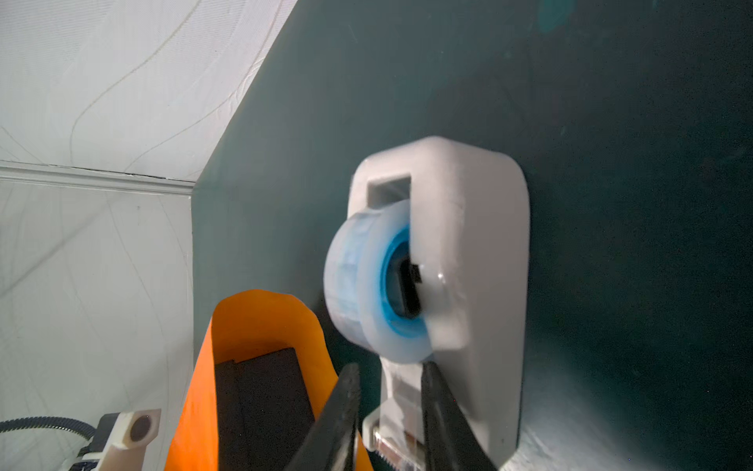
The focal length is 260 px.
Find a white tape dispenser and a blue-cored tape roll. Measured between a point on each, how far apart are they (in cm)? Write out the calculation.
White tape dispenser: at (427, 265), depth: about 8.2 cm
Blue-cored tape roll: at (370, 239), depth: about 8.2 cm
Difference across the image: about 1.9 cm
Depth difference = 8.2 - 8.2 = 0.0 cm
Total distance = sqrt(difference across the image^2 + depth difference^2) = sqrt(1.9^2 + 0.0^2) = 1.9 cm
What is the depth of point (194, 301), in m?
0.66
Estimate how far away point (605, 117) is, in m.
0.09
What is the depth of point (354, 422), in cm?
8.9
